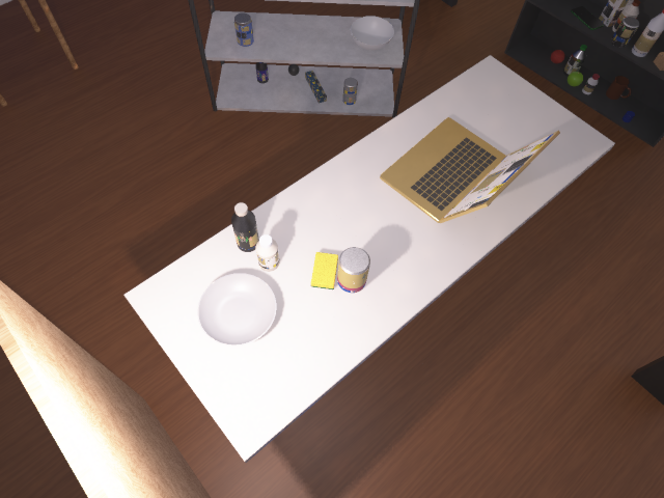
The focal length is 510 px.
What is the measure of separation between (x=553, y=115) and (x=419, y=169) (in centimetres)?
50.3

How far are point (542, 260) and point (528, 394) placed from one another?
1.897ft

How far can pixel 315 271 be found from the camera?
127.4 centimetres

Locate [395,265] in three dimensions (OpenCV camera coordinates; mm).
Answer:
(165, 42, 1319)

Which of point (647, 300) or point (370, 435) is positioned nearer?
point (370, 435)

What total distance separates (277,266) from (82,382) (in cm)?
50.5

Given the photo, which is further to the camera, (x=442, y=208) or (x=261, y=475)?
(x=261, y=475)

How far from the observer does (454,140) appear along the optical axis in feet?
4.981

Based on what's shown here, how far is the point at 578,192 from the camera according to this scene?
7.595 feet

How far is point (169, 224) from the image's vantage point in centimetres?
215.4

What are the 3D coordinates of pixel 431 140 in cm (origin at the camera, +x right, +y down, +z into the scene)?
(29.4, -32.2, 151.5)

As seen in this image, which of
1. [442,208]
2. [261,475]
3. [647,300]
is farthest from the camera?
[647,300]

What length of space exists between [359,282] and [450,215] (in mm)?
318

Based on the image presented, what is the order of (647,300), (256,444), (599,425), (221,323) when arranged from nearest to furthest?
(256,444) < (221,323) < (599,425) < (647,300)

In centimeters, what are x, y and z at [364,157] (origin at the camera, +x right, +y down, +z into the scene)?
(9.5, -26.8, 149.0)

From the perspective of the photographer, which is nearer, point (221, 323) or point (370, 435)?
point (221, 323)

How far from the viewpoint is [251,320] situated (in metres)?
1.226

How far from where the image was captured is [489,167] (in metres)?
1.473

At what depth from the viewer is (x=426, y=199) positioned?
1408mm

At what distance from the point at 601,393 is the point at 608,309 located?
13.88 inches

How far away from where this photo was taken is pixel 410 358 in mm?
1906

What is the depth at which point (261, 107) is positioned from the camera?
2.480m

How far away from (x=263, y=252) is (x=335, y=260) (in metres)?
0.188
